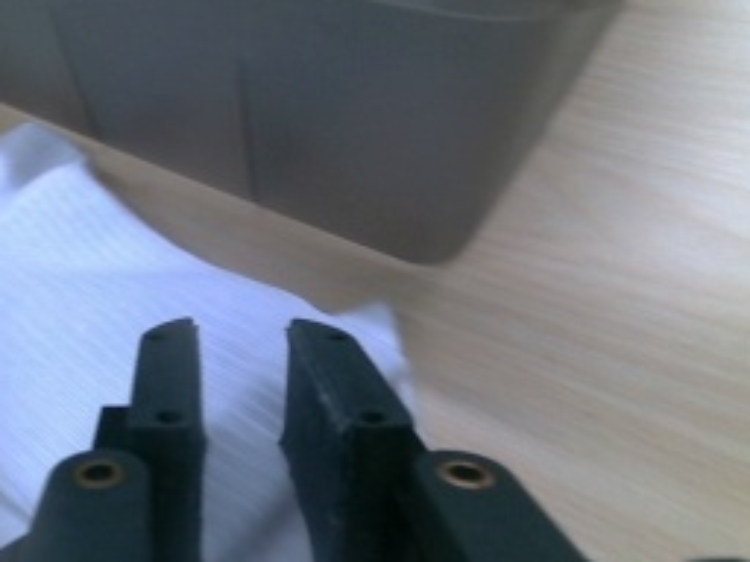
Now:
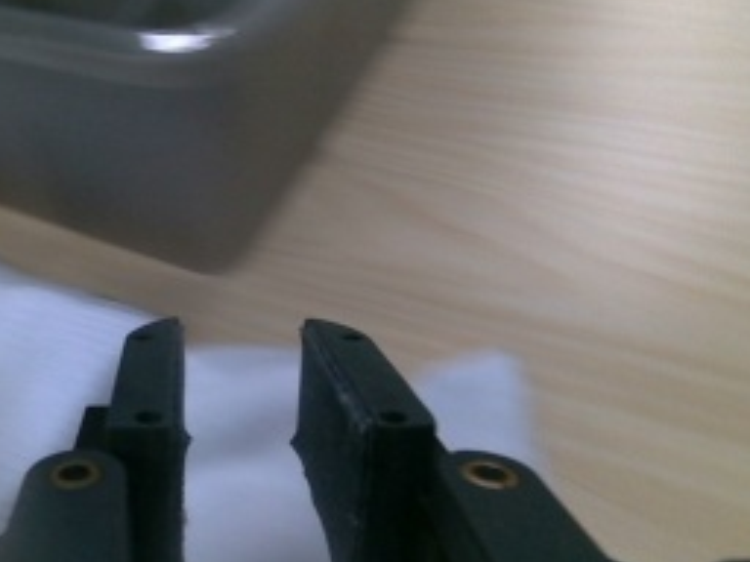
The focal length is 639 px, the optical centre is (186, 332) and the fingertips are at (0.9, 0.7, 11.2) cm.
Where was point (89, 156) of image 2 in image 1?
[309, 113]
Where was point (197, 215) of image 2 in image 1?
[430, 192]
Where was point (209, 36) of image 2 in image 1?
out of view
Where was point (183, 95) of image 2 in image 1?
[493, 29]
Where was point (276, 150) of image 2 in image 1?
[525, 122]
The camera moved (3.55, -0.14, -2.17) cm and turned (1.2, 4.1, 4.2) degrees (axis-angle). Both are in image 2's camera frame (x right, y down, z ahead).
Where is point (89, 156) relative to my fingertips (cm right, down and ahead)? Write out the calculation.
In image 1: (309, 113)
Lens distortion: small
With the camera's turn undone = (309, 113) rotated by (-1.2, -4.1, -4.2) degrees = (246, 123)
Parallax in x = 246 - 89 = 157 px
Pixels from centre = 246 - 186 = 60 px
Depth = (focal length × move right - pixels from centre × move ahead) / parallax = (639 × 3.55 - 60 × (-2.17)) / 157 = (2268.45 - (-130.2)) / 157 = 2398.65 / 157 = 15.3 cm
Right of the camera = (x - centre x) × depth / focal length = (89 - 186) × 15.3 / 639 = -2.3 cm
Down from the camera = (y - centre y) × depth / focal length = (156 - 332) × 15.3 / 639 = -4.2 cm
From the fingertips = (right, down, depth) - fingertips = (-2.3, -4.2, 15.3) - (0.9, 0.7, 11.2) = (-3.2, -4.9, 4.1) cm
Between the fingers? no
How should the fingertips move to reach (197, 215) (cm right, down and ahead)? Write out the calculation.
In image 1: (430, 192)
Lens distortion: small
With the camera's turn undone = (430, 192) rotated by (-1.2, -4.1, -4.2) degrees = (368, 194)
Parallax in x = 368 - 197 = 171 px
Pixels from centre = 368 - 186 = 182 px
Depth = (focal length × move right - pixels from centre × move ahead) / parallax = (639 × 3.55 - 182 × (-2.17)) / 171 = (2268.45 - (-394.94)) / 171 = 2663.39 / 171 = 15.6 cm
Right of the camera = (x - centre x) × depth / focal length = (197 - 186) × 15.6 / 639 = 0.3 cm
Down from the camera = (y - centre y) × depth / focal length = (215 - 332) × 15.6 / 639 = -2.9 cm
From the fingertips = (right, down, depth) - fingertips = (0.3, -2.9, 15.6) - (0.9, 0.7, 11.2) = (-0.6, -3.6, 4.4) cm
Between the fingers? no
